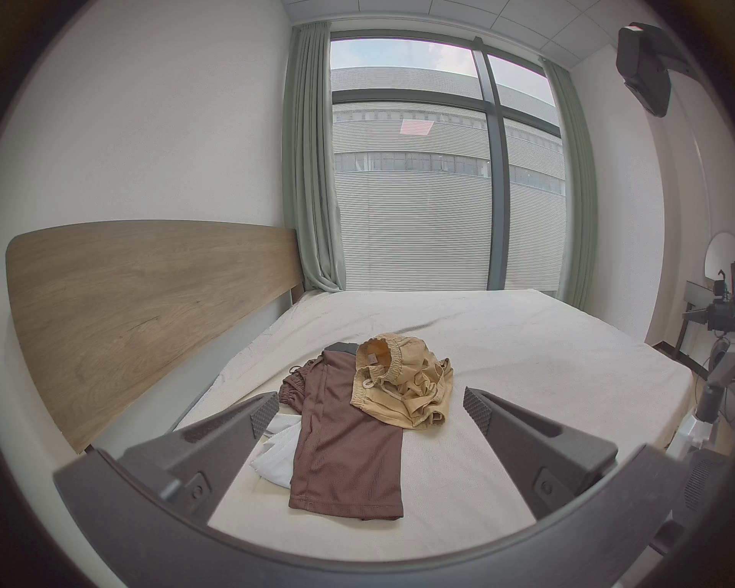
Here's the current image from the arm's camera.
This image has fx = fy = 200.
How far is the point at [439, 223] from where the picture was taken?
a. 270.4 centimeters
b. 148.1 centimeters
b. 148.1 centimeters
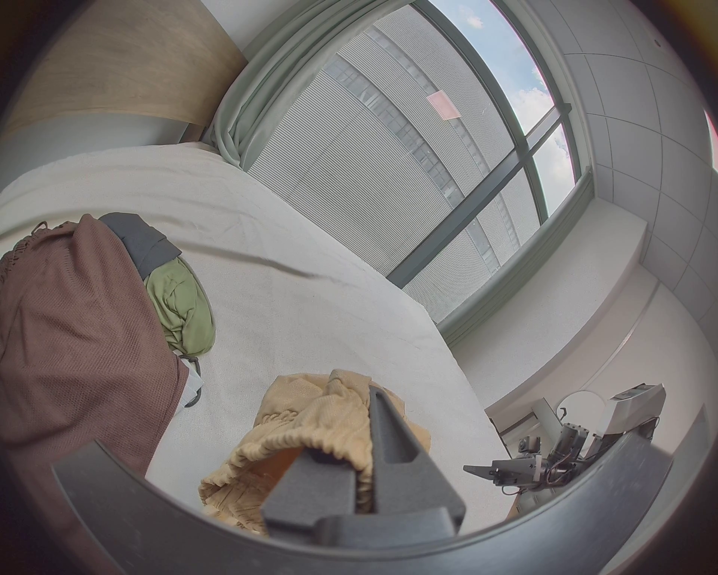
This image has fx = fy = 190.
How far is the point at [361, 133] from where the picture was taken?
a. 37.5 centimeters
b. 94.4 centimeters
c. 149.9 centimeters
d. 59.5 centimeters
b. 94.4 centimeters
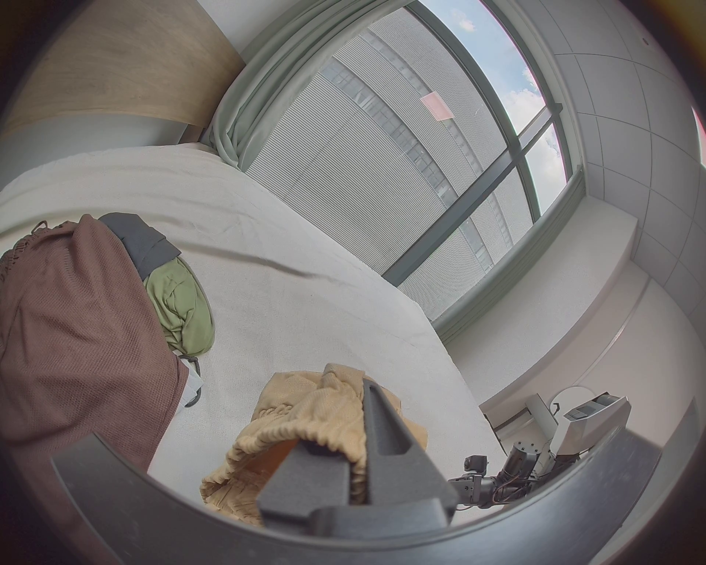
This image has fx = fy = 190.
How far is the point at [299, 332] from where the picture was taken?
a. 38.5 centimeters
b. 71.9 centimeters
a. 38.5 centimeters
